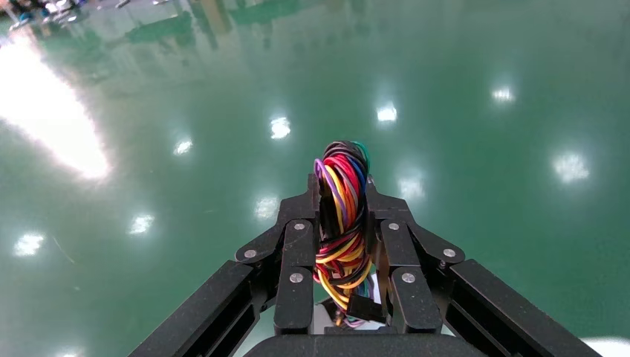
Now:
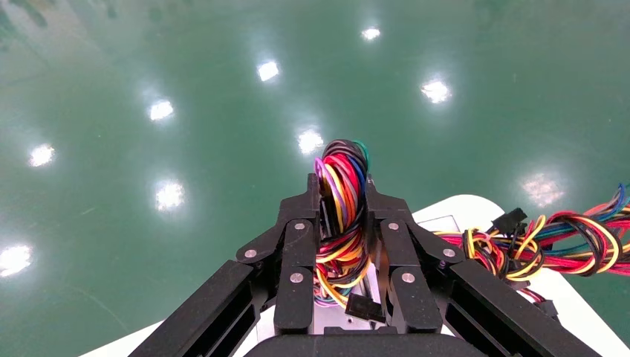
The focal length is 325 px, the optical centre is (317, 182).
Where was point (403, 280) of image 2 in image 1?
on the gripper
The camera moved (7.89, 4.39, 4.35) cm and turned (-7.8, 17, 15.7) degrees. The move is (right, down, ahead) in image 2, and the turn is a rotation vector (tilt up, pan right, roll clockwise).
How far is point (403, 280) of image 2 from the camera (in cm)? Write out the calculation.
In image 1: it moves with the camera, so can't triangulate
Depth by eye ≈ 8.7 cm
